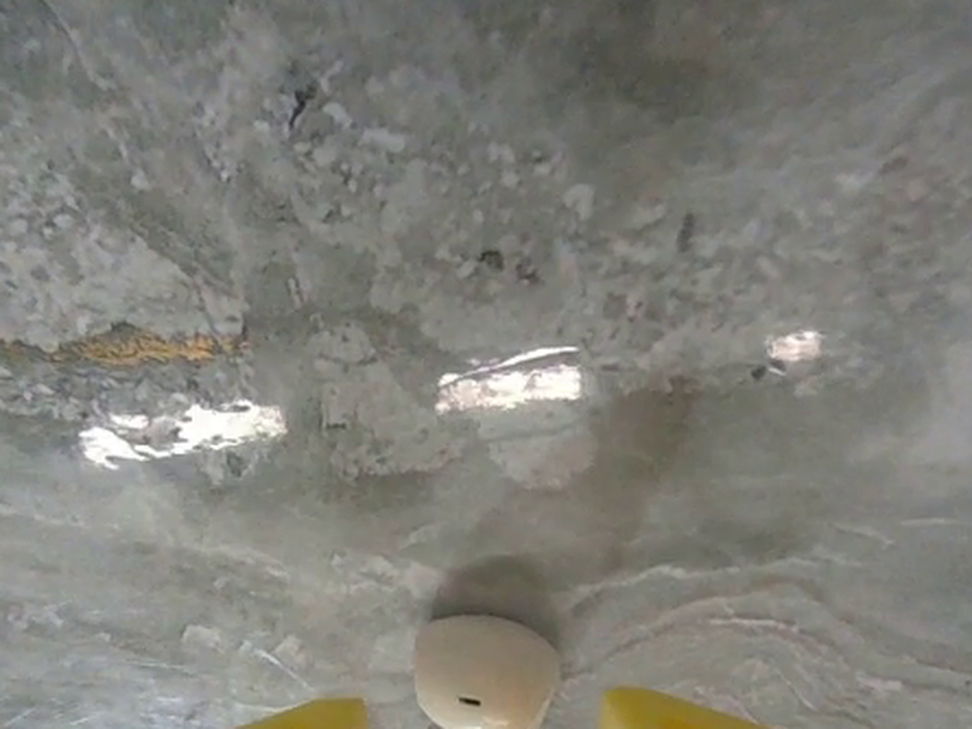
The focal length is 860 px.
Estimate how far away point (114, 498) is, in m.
0.101
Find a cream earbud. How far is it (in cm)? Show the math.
Position in the image: (483, 671)
Opposite edges: (415, 659), (545, 715)
Size in pixels = √((545 − 415)² + (715 − 659)²) = 142 px
Actual size ≈ 1.7 cm
Depth = focal length × actual size / size in pixels = 860 × 1.7 / 142 = 10.3 cm
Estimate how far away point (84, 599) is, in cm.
11.1
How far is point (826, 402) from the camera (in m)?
0.089
